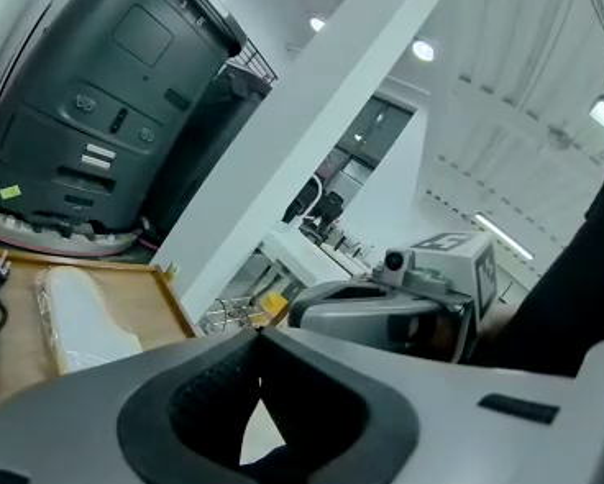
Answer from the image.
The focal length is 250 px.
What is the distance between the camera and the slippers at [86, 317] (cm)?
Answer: 24.5 centimeters
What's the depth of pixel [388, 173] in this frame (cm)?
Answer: 557.8 centimeters
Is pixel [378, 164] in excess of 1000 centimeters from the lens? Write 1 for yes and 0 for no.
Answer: 0
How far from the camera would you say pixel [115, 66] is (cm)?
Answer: 44.5 centimeters
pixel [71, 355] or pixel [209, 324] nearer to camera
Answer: pixel [71, 355]
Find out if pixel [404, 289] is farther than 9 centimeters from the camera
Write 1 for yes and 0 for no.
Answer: 1
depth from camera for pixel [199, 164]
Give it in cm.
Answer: 103.7 centimeters
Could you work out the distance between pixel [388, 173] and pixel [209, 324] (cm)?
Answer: 546.1 centimeters
